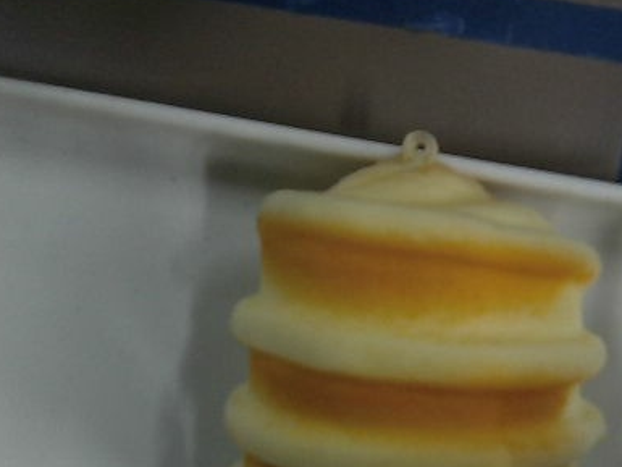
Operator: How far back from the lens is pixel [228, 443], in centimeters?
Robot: Approx. 16.1 centimeters
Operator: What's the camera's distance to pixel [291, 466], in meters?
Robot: Approx. 0.115 meters
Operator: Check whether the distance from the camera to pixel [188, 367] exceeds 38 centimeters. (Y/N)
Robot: N
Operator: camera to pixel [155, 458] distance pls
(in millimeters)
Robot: Approx. 164 millimeters
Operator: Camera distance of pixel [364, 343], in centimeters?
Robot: Approx. 10.8 centimeters
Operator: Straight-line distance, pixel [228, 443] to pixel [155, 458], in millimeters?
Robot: Approx. 16 millimeters
